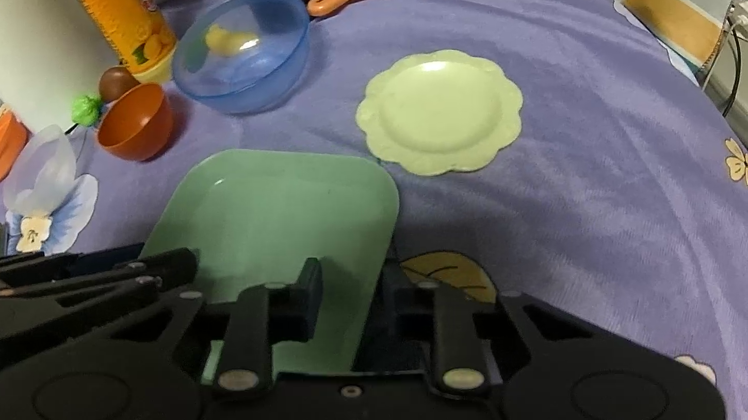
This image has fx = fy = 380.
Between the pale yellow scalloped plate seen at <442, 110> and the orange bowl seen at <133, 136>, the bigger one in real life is the pale yellow scalloped plate.
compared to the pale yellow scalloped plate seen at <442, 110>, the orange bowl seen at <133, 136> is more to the left in this shot.
